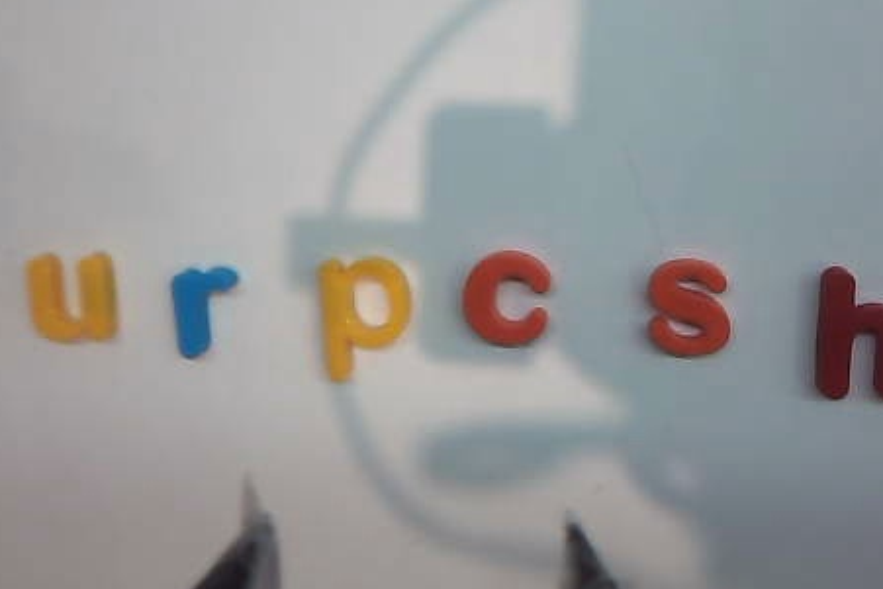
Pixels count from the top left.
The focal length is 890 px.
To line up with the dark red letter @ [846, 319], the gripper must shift right.
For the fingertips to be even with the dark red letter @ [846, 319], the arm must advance 11 centimeters.
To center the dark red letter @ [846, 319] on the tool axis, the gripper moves 9 centimeters to the right and 6 centimeters down.
